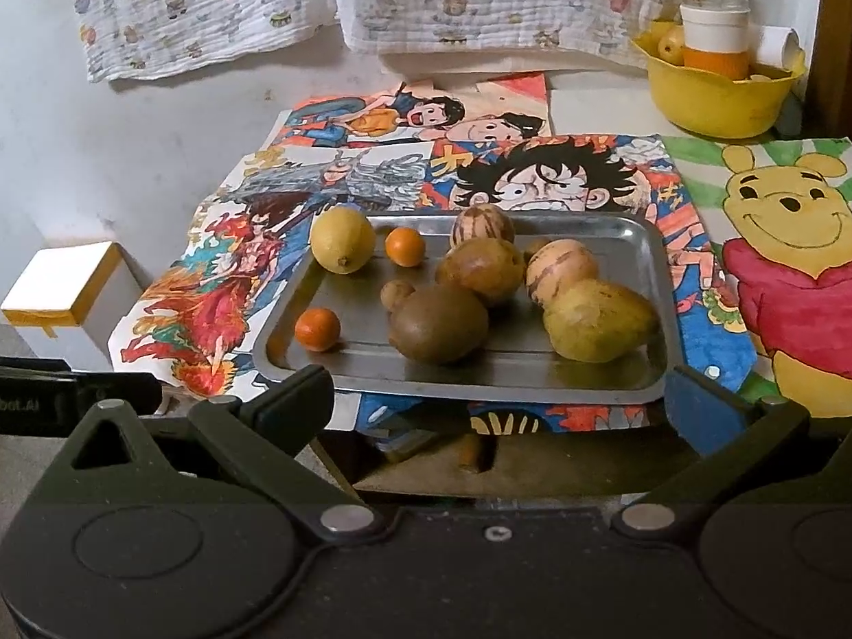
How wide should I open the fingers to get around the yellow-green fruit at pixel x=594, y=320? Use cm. 6.5
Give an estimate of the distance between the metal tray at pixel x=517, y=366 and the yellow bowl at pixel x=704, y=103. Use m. 0.364
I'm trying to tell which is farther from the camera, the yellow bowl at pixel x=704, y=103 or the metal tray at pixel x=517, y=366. yellow bowl
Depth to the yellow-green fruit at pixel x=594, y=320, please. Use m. 0.308
